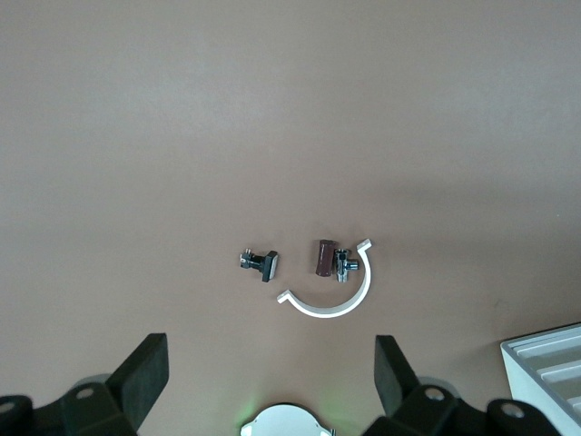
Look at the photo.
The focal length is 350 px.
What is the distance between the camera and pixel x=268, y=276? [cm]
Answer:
62.6 cm
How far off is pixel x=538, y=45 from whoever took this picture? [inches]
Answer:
21.3 in
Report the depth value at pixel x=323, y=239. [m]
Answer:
0.635 m
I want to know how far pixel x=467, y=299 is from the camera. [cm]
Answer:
64.7 cm
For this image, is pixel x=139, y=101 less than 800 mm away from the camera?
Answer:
Yes
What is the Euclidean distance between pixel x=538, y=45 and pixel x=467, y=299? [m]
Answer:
0.433 m
